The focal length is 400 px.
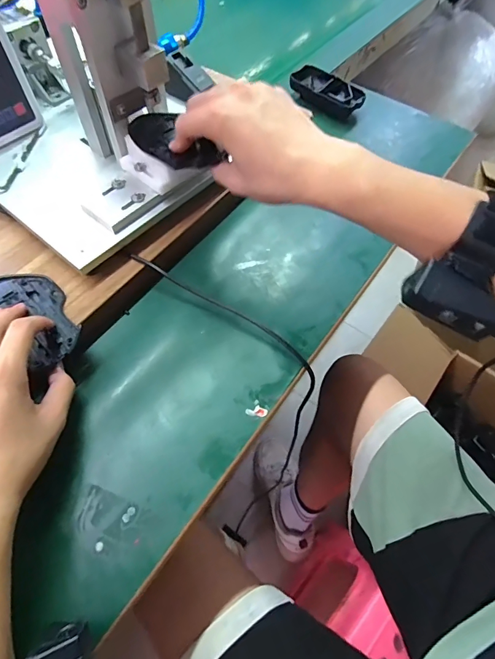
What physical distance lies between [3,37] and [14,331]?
0.31 m

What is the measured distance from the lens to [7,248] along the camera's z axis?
0.41 meters

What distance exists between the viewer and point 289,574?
87.1cm

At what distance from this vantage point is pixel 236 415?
35.1 cm

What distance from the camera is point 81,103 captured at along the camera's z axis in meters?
0.39

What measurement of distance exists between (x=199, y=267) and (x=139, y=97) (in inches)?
6.55

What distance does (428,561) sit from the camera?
433 mm

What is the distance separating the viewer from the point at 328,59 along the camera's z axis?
2.364 ft

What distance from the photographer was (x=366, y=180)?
0.29 m

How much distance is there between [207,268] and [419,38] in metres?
1.29

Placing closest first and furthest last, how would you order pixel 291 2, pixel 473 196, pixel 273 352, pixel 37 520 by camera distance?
1. pixel 473 196
2. pixel 37 520
3. pixel 273 352
4. pixel 291 2

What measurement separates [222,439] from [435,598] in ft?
0.97

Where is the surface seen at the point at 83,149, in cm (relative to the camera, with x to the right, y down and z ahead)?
(-18.5, -20.4, 44.8)

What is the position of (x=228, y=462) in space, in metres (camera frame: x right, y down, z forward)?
(-0.016, 0.111, 0.330)

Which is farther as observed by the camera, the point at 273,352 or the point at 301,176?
the point at 273,352

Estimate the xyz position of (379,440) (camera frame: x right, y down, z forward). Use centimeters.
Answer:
(16.6, 14.0, 49.7)

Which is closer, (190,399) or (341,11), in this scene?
(190,399)

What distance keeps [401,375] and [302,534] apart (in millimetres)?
426

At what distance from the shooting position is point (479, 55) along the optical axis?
114.8 cm

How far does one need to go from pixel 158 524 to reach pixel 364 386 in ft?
1.21

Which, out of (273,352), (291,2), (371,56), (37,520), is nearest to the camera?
(37,520)

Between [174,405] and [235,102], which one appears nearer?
[235,102]

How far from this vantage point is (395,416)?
51.5cm
